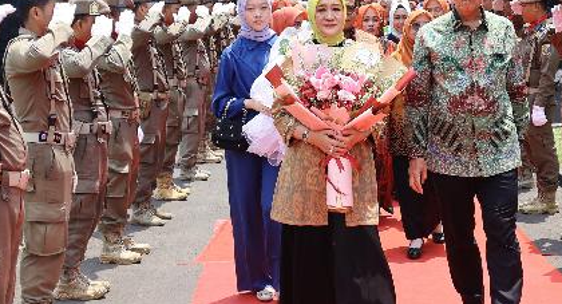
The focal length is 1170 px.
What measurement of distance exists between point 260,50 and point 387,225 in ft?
10.4

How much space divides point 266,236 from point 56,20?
2290mm

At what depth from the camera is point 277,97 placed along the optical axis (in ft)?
21.1

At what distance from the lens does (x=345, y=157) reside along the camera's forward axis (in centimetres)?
640

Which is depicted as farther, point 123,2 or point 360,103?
point 123,2

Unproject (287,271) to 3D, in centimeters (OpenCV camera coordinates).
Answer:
(4, 71, 696)

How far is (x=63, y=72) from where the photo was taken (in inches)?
274

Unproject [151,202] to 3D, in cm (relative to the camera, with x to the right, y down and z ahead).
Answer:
(-124, 49, 1142)

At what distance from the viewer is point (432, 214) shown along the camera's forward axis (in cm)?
917

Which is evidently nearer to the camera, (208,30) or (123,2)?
(123,2)

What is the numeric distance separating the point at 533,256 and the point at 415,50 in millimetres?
3018

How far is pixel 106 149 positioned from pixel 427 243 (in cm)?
290

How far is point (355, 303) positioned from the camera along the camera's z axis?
20.9 feet

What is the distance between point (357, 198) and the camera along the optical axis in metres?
6.44

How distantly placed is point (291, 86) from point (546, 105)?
16.1 feet

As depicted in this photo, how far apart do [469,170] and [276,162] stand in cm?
141

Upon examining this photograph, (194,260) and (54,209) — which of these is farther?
(194,260)

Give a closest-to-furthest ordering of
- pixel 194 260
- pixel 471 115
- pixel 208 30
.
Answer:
pixel 471 115
pixel 194 260
pixel 208 30

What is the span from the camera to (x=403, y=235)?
9.88 meters

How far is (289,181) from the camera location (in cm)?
662

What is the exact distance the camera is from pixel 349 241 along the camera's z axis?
646 cm

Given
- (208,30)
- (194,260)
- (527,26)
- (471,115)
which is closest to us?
(471,115)

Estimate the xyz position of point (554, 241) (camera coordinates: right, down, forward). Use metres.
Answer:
(2.26, 0.74, 9.53)
